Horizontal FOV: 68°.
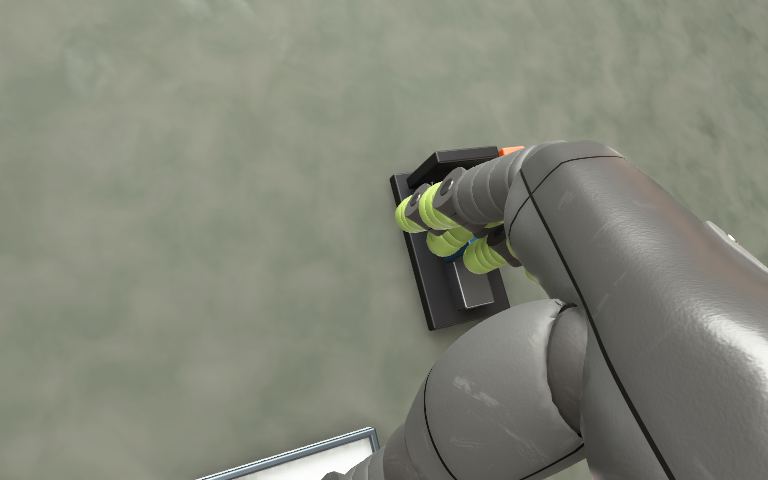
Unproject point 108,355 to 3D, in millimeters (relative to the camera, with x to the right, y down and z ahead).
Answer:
(-190, 80, 394)

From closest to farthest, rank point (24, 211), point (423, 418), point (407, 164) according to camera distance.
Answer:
1. point (423, 418)
2. point (24, 211)
3. point (407, 164)

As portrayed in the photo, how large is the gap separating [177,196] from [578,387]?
0.402m

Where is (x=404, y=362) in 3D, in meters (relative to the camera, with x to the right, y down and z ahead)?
(0.017, 0.101, 0.470)

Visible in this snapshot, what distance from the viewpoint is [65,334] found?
38.8 cm

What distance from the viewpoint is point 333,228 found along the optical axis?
48.0 cm

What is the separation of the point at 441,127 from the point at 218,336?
0.927 feet

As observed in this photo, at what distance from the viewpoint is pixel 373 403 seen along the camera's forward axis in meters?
0.451

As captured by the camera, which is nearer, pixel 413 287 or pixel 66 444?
pixel 66 444

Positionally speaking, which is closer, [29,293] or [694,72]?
[29,293]

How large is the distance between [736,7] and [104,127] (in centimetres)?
81.5

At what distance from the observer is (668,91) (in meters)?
0.685

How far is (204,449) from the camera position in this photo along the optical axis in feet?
1.309

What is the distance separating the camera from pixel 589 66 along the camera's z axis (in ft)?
2.123

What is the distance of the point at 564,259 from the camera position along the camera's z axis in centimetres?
10.5

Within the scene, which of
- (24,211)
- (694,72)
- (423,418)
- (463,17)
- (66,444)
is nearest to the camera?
(423,418)

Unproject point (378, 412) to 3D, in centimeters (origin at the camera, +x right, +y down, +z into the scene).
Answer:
(-0.4, 13.6, 45.0)

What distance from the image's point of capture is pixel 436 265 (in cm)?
49.2

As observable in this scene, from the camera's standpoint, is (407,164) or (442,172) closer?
(442,172)

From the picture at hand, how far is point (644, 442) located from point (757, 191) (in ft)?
2.472

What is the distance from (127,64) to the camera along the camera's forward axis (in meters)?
0.455

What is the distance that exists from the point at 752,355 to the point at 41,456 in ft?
1.358

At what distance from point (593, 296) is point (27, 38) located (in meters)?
0.483
